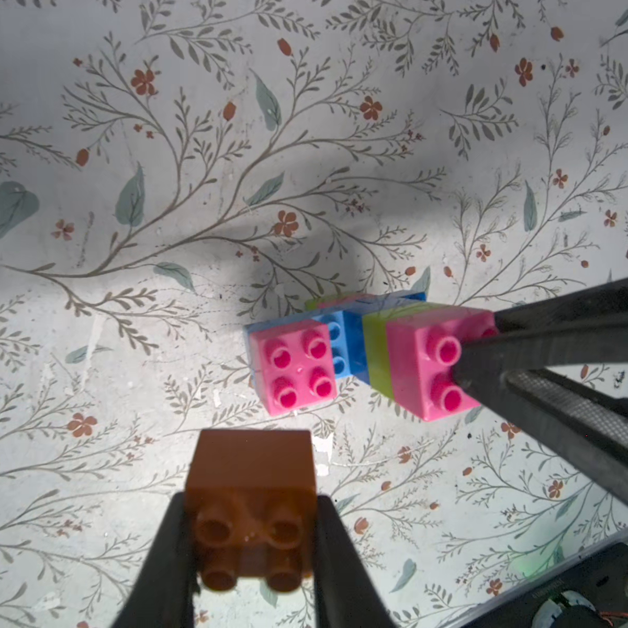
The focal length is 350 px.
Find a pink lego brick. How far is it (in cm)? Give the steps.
Position in the image: (290, 349)
Endpoints: (284, 325), (302, 407)
Span in the image = sqrt((302 - 284)**2 + (407 - 325)**2) = 84 px
True span ~ 3.3 cm
Depth = focal length * true span / span in the image = 350 * 3.3 / 84 = 13.8 cm
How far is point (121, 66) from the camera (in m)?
0.190
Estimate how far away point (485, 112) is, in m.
0.252
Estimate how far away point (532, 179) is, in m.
0.268
